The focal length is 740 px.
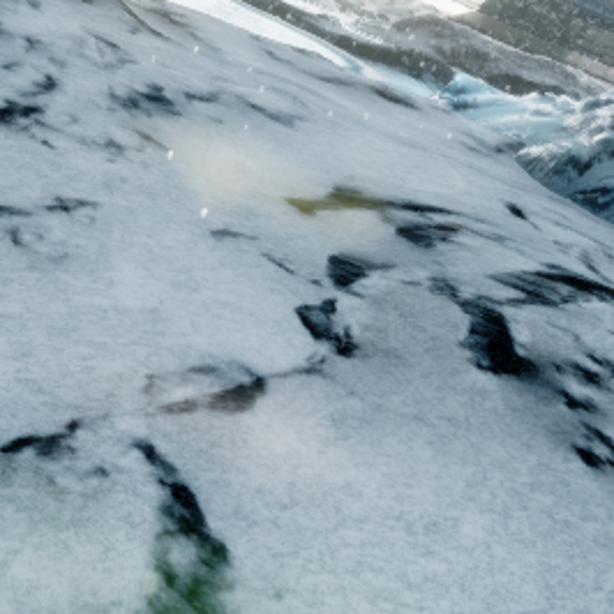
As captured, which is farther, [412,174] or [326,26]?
[326,26]

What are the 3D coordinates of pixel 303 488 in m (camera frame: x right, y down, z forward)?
(-0.03, 0.81, 3.36)

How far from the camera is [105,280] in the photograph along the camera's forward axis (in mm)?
4140

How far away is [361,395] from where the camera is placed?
4185mm

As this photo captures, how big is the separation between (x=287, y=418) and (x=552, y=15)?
45.0m

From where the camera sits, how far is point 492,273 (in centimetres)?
643

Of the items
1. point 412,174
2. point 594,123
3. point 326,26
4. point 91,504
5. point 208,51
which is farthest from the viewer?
point 326,26

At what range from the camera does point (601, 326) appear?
5.85 metres

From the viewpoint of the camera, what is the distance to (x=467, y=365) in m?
4.85

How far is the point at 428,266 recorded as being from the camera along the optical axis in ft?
20.2

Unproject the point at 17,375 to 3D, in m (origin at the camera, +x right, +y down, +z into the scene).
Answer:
(-1.28, 0.29, 3.16)

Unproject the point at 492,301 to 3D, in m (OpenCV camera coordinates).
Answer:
(1.38, -0.05, 5.71)

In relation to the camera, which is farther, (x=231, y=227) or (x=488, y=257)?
(x=488, y=257)

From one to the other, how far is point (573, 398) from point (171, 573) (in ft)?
10.5

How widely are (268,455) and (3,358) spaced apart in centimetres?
128

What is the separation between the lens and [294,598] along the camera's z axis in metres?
2.80

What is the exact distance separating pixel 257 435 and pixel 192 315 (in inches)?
38.5

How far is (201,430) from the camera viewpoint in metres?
3.34

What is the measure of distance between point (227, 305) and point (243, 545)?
6.02 ft

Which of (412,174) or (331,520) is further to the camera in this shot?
(412,174)

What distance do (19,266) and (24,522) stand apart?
184cm

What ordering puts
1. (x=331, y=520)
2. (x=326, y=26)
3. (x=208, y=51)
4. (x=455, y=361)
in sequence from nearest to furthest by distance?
(x=331, y=520) → (x=455, y=361) → (x=208, y=51) → (x=326, y=26)

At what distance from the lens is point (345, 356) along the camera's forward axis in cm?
446
